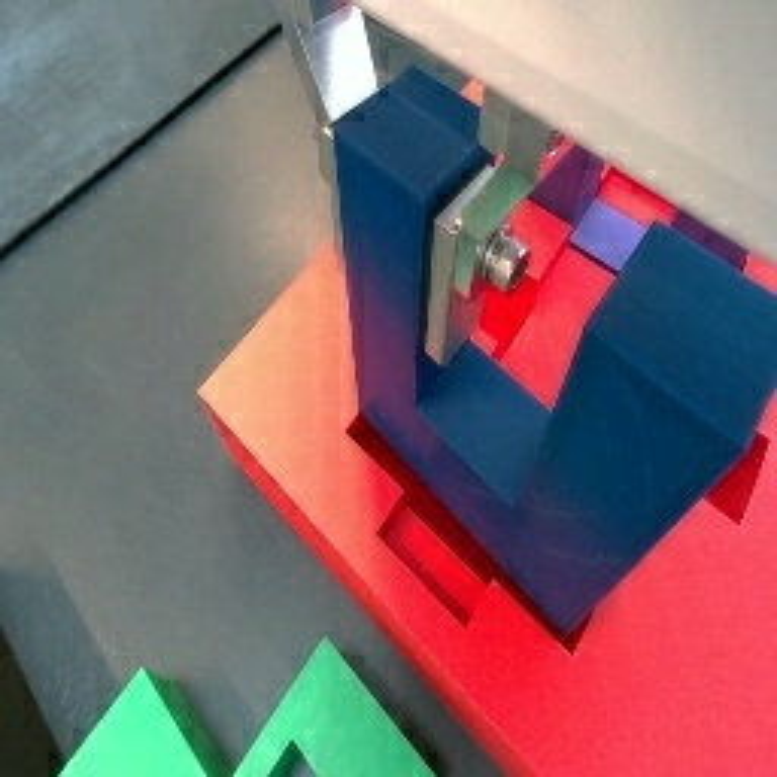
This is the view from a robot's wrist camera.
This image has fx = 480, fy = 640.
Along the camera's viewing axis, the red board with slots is 153mm out.
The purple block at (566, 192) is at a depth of 232mm.
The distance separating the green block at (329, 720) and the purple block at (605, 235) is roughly 220mm.
